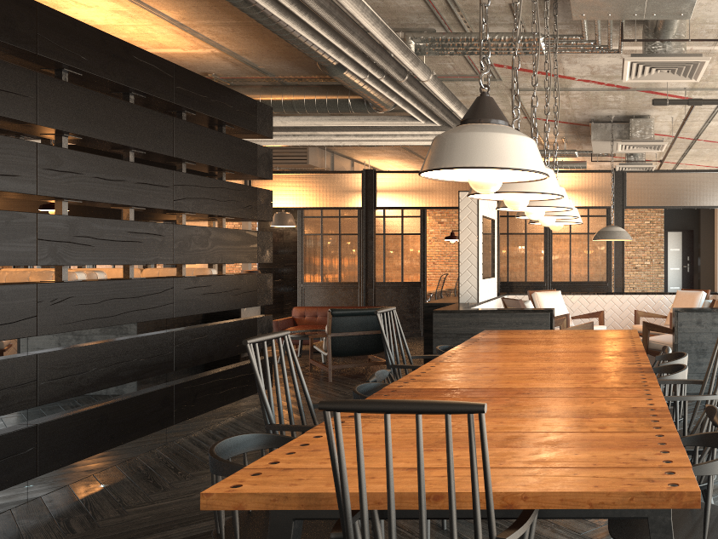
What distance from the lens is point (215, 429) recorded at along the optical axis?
6.26 m

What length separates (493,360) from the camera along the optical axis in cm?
372

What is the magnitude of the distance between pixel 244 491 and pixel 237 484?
0.24 ft

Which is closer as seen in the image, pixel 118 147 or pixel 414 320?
pixel 118 147

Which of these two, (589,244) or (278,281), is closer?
(589,244)

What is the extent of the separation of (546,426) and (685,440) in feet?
1.72

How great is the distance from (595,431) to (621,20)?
3.25 m

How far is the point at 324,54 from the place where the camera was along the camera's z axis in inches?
217

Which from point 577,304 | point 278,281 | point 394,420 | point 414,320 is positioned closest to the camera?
point 394,420

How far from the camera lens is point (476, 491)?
1.50 m

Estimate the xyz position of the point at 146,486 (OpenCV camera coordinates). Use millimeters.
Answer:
(-1155, 1267, 4825)

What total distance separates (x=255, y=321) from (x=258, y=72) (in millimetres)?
2367

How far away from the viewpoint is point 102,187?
5169 millimetres

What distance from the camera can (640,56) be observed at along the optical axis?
4626 millimetres

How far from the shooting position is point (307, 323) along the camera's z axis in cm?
1133

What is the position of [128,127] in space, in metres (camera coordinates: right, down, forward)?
(-1.41, -0.93, 5.39)

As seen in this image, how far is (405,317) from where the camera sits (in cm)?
1270

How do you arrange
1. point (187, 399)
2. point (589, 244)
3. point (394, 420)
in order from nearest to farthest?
point (394, 420), point (187, 399), point (589, 244)

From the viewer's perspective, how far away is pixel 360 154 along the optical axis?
12.6 metres

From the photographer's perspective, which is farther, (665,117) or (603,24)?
(665,117)

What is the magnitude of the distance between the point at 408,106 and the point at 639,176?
5.17 meters

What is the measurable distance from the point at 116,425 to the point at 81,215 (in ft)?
9.20

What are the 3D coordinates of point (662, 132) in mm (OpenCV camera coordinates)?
(4027, -1914, 9099)
